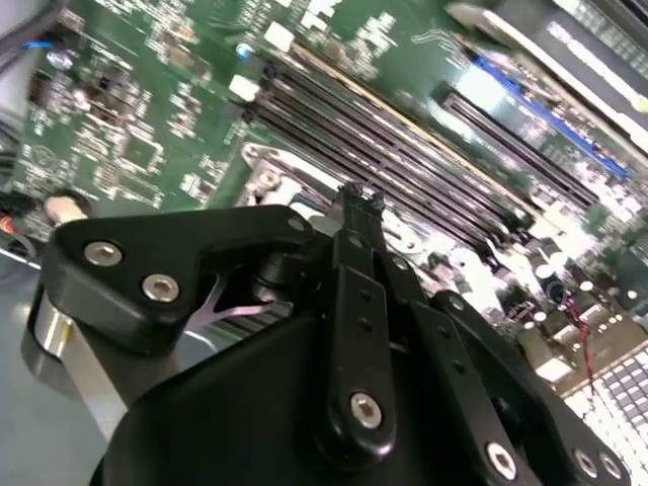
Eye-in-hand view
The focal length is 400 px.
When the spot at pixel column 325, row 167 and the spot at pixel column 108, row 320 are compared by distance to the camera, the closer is the spot at pixel column 108, row 320.
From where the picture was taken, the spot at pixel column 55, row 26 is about six inches away.
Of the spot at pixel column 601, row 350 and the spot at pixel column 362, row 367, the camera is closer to the spot at pixel column 362, row 367.
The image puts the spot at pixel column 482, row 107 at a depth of seven inches.
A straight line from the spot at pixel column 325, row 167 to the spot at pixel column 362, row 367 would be five inches long.
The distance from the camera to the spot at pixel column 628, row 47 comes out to six inches.
